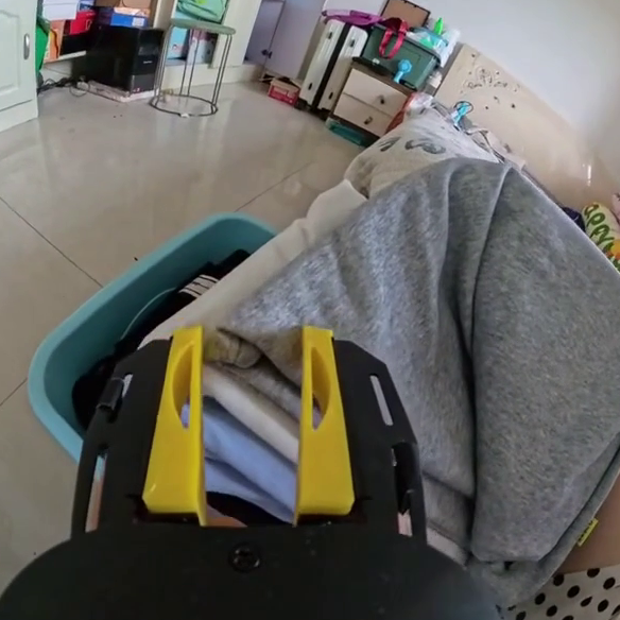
How far back from the lens is the point at column 256, row 205, in m?
Answer:
~1.08 m.
Which is the far one, the point at column 286, row 183 or the point at column 166, row 432?
Answer:
The point at column 286, row 183.
Which of these two is further from the camera: the point at column 18, row 205, the point at column 295, row 181?
Answer:
The point at column 295, row 181.
how far away is the point at column 125, row 71 from the camera in this shot
I need it in m.
Answer:
~1.24 m.
Give me the depth of the point at column 355, row 68. I need it in m.
Answer:
~1.72 m.
Please estimate how far the point at column 166, row 432 lies from the point at column 125, row 71. I need it in m.
Answer:
~2.16 m.
I'd like to know the distance between the point at column 286, row 183 and the point at column 18, row 205. I need it in m.
Answer:
~1.06 m.
